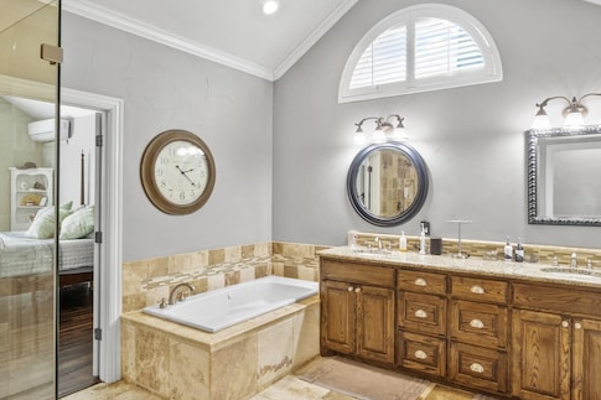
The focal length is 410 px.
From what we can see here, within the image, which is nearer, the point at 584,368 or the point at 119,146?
the point at 584,368

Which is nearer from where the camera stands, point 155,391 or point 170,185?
point 155,391

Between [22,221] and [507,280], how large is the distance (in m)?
2.80

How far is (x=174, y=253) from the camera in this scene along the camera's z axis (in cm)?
359

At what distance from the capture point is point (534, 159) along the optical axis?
2.98 meters

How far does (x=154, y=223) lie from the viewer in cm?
346

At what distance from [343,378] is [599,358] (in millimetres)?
1706

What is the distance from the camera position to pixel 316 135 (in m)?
4.22

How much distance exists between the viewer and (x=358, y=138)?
3.85 m

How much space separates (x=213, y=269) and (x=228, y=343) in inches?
49.0

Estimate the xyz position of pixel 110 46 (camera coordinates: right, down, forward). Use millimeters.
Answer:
(-1389, -1135, 3163)

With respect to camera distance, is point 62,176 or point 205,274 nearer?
point 205,274

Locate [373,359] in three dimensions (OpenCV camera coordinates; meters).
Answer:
(0.59, 1.27, 3.22)

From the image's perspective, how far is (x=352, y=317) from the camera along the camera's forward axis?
3.33 m

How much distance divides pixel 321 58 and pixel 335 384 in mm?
3044

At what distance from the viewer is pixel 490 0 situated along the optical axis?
320 cm

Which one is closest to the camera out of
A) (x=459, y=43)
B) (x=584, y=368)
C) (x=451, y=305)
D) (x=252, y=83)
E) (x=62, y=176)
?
(x=584, y=368)

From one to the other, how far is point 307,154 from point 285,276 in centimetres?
133

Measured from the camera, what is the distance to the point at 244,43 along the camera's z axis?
13.0 ft

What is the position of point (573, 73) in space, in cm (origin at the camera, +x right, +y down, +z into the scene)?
(199, -92, 284)

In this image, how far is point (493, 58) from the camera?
3.18 m

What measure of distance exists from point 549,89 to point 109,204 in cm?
340

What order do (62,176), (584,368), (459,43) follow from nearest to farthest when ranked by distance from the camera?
1. (584,368)
2. (459,43)
3. (62,176)
